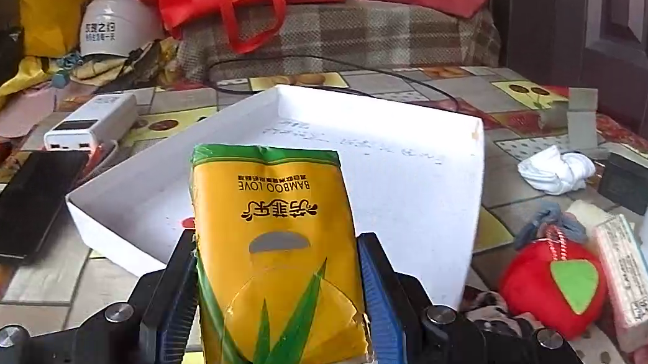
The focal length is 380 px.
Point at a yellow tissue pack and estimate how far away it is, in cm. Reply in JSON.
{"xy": [277, 254], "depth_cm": 10.0}
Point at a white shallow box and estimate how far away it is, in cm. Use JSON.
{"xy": [407, 149], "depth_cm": 38.7}
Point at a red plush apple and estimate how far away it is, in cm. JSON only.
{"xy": [553, 286], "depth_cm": 15.2}
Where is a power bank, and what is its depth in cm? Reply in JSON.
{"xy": [91, 124], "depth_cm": 39.1}
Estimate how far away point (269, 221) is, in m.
0.105
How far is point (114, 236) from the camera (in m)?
0.205
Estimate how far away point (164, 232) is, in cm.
27.0
